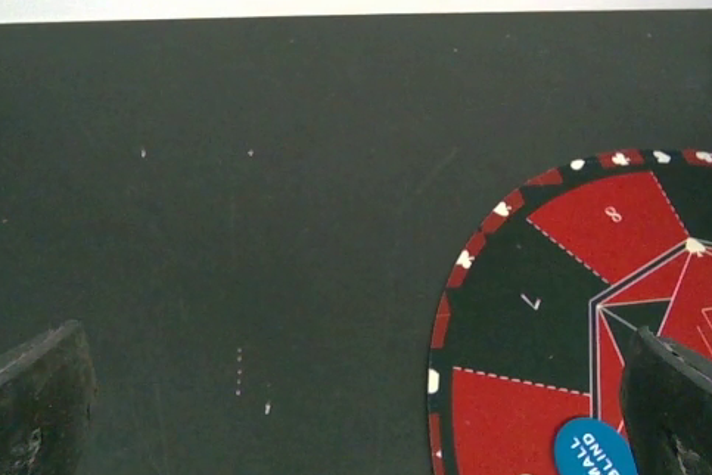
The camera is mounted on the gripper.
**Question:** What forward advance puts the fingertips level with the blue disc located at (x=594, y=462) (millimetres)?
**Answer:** 157

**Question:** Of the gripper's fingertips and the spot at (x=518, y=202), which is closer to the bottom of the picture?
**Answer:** the gripper's fingertips

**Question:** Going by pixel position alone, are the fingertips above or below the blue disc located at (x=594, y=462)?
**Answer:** above

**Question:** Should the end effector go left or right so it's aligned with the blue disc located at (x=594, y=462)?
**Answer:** right

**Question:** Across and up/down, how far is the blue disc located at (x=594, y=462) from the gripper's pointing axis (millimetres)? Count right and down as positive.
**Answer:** 137, 230

